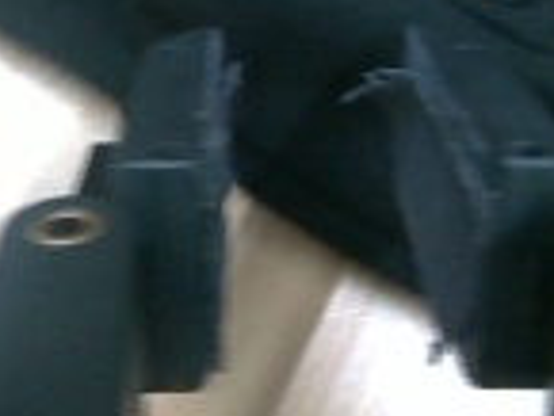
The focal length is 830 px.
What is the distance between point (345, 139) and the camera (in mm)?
108

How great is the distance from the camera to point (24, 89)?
0.386ft

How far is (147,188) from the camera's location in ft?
0.24

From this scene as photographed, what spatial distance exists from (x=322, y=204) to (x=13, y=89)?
1.91 inches

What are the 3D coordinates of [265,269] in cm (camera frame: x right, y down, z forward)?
(-0.2, 0.8, 11.8)

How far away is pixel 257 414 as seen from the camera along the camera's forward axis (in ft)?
0.39

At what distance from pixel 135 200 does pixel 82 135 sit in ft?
0.15

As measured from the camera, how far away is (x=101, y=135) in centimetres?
11.4

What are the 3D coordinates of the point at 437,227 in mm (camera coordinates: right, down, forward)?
(16, 2, 85)

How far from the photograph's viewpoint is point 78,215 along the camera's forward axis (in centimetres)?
7.4

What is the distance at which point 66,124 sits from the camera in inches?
4.57

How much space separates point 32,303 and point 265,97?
0.171 feet

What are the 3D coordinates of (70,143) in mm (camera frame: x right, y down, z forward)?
(-29, -9, 117)

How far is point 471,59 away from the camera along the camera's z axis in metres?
0.09

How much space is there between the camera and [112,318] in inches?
2.52
